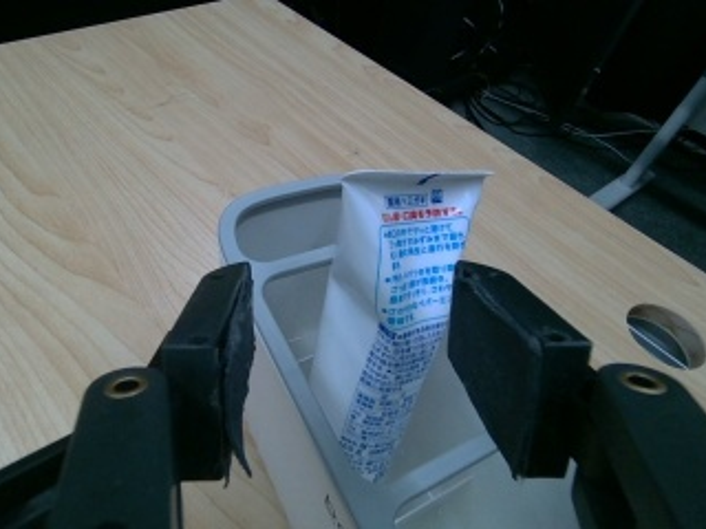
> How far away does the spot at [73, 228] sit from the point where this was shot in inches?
11.6 in
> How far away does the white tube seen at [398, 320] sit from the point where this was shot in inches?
6.0 in
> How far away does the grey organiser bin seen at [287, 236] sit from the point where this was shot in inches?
7.6 in
